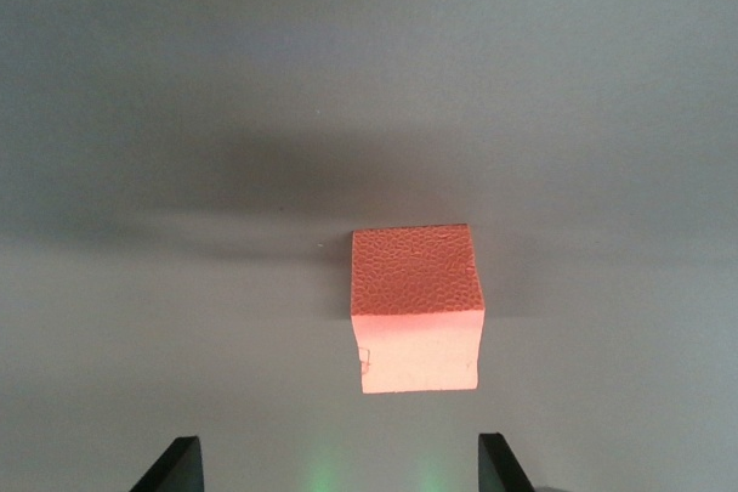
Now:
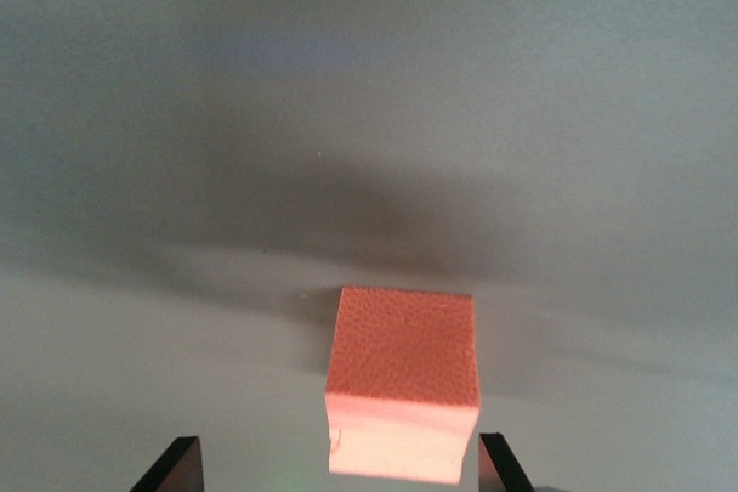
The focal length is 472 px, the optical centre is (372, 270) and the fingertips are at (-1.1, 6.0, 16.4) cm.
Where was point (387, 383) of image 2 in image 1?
[403, 302]
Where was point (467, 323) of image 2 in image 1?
[466, 246]
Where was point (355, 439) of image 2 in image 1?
[382, 358]
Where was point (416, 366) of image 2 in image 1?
[426, 285]
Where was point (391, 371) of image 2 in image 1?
[405, 292]
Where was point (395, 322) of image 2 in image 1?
[403, 253]
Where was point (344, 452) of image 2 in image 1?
[374, 372]
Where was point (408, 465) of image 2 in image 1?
[430, 377]
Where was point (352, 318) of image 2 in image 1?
[365, 255]
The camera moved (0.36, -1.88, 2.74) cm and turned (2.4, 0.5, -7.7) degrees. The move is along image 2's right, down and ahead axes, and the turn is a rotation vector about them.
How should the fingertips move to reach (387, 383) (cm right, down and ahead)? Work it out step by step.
Match in image 1: (403, 302)
Lens distortion: small
With the camera's turn undone = (403, 302) rotated by (-2.4, -0.5, 7.7) degrees = (393, 325)
Parallax in y = 325 - 383 = -58 px
Pixels from centre = 325 - 270 = 55 px
Depth = (focal length * move down - pixels from centre * move ahead) / parallax = (472 * (-1.88) - 55 * 2.74) / (-58) = (-887.36 - 150.7) / (-58) = -1038.06 / (-58) = 17.9 cm
Right of the camera = (x - centre x) * depth / focal length = (387 - 372) * 17.9 / 472 = 0.6 cm
Down from the camera = (y - centre y) * depth / focal length = (383 - 270) * 17.9 / 472 = 4.3 cm
From the fingertips = (right, down, depth) - fingertips = (0.6, 4.3, 17.9) - (-1.1, 6.0, 16.4) = (1.7, -1.7, 1.5) cm
Would the fingertips close on that exact spot? no
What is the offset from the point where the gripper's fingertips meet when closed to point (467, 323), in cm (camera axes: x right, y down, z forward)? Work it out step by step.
Match in image 1: (466, 246)
Lens distortion: small
With the camera's turn undone = (466, 246) rotated by (-2.4, -0.5, 7.7) degrees = (463, 278)
Parallax in y = 278 - 323 = -45 px
Pixels from centre = 278 - 270 = 8 px
Depth = (focal length * move down - pixels from centre * move ahead) / parallax = (472 * (-1.88) - 8 * 2.74) / (-45) = (-887.36 - 21.92) / (-45) = -909.28 / (-45) = 20.2 cm
Right of the camera = (x - centre x) * depth / focal length = (467 - 372) * 20.2 / 472 = 4.1 cm
Down from the camera = (y - centre y) * depth / focal length = (323 - 270) * 20.2 / 472 = 2.3 cm
From the fingertips = (right, down, depth) - fingertips = (4.1, 2.3, 20.2) - (-1.1, 6.0, 16.4) = (5.2, -3.7, 3.8) cm
Would the fingertips close on that exact spot? no
